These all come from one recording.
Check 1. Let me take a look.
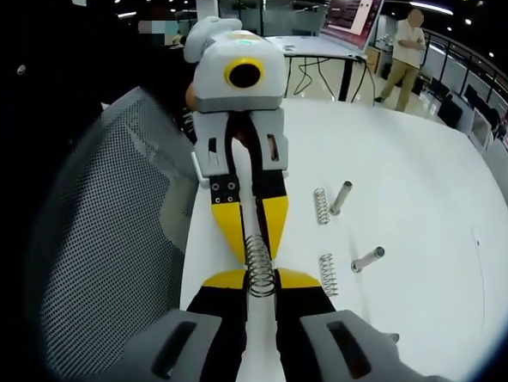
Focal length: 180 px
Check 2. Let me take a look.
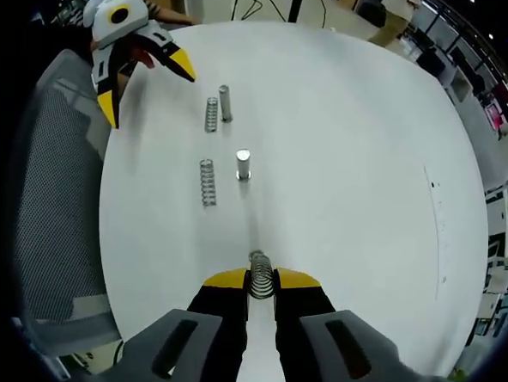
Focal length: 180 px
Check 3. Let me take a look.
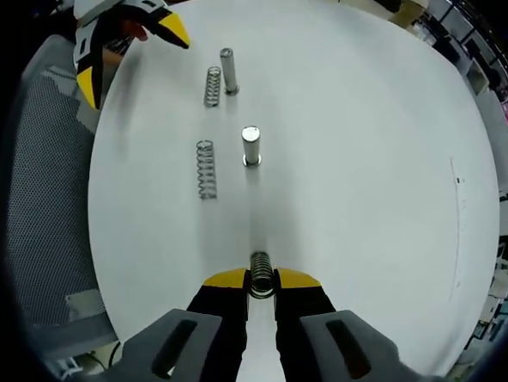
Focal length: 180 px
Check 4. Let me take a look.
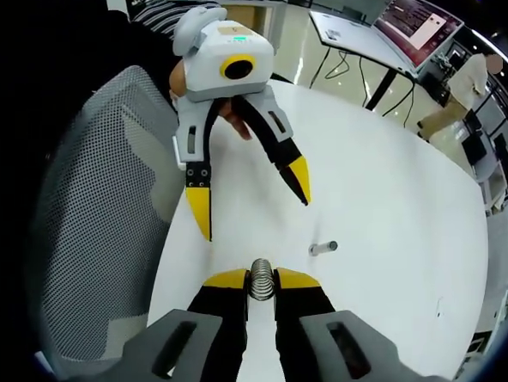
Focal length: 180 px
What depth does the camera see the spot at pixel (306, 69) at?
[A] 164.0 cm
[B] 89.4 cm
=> [A] 164.0 cm
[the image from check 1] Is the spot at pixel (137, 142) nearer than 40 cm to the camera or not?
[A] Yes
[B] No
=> [A] Yes
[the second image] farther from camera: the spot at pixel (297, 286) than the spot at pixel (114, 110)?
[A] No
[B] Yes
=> [A] No
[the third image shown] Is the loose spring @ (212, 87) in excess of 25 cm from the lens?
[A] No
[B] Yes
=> [A] No
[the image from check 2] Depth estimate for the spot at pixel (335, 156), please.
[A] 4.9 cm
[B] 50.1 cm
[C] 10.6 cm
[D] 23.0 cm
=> [D] 23.0 cm
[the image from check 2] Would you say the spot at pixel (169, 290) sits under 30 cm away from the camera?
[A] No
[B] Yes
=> [B] Yes
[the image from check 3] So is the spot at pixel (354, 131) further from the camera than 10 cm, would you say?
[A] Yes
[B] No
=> [A] Yes
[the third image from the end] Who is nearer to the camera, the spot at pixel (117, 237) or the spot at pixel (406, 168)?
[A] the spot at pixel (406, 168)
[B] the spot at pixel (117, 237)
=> [B] the spot at pixel (117, 237)
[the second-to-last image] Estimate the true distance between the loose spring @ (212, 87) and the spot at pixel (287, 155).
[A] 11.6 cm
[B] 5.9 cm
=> [A] 11.6 cm
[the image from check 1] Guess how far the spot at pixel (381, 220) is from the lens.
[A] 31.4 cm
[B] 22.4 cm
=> [B] 22.4 cm
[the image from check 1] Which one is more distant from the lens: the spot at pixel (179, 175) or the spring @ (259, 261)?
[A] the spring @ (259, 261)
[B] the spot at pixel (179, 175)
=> [B] the spot at pixel (179, 175)
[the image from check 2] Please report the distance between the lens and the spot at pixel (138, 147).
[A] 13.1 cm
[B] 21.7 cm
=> [B] 21.7 cm
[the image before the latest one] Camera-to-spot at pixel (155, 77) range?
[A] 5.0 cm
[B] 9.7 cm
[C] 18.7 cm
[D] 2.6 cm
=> [C] 18.7 cm
